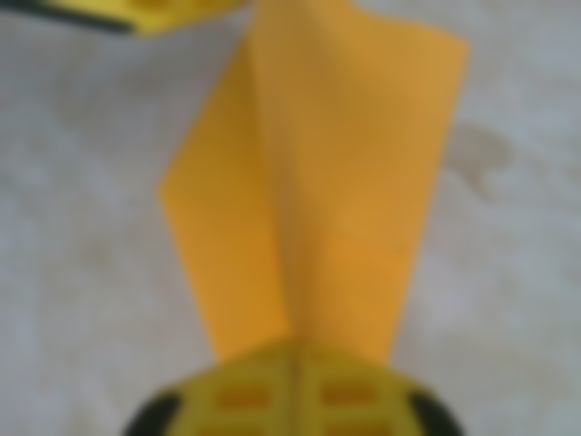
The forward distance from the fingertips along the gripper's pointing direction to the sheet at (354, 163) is 5.9 cm.
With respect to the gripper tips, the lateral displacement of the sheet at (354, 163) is 2.3 cm to the right.
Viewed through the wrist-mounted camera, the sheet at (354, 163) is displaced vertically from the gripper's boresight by 3.4 cm up.
